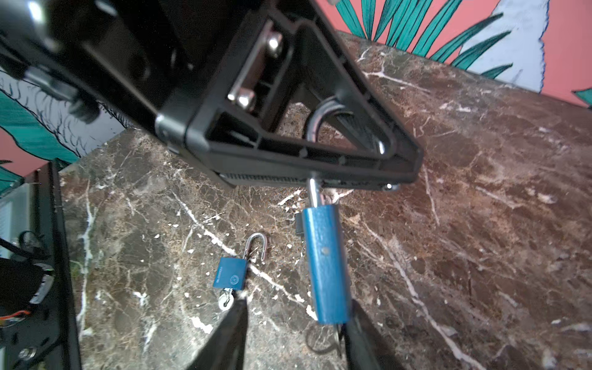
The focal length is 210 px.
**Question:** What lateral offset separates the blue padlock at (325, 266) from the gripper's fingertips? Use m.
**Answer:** 0.013 right

